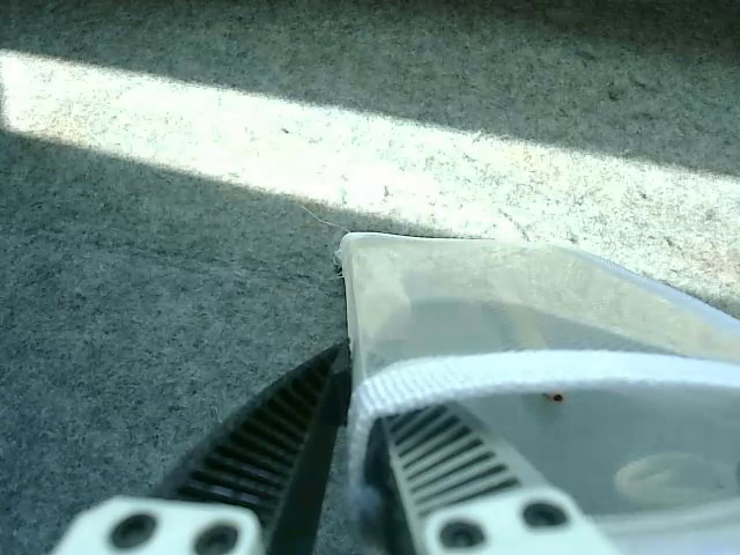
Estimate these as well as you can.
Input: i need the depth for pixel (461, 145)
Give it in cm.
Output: 31.4
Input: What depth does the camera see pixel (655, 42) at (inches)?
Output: 13.3
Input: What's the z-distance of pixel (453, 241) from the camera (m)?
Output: 0.295
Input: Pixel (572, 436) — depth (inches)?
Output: 9.7
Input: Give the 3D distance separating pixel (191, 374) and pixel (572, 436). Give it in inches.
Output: 7.5
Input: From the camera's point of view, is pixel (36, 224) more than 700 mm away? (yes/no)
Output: No.
